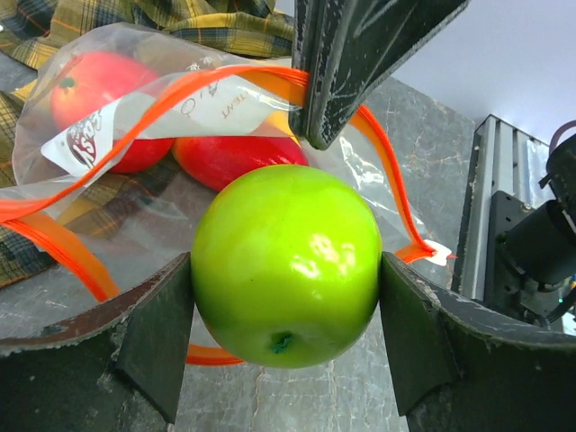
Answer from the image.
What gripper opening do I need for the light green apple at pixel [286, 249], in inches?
Maybe 2.6 inches.
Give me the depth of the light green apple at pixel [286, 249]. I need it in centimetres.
Looks like 10.9 centimetres.
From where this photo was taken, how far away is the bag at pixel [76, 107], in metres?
Roughly 0.214 metres.
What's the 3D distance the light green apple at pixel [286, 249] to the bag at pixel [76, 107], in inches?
About 7.3 inches, straight-line.
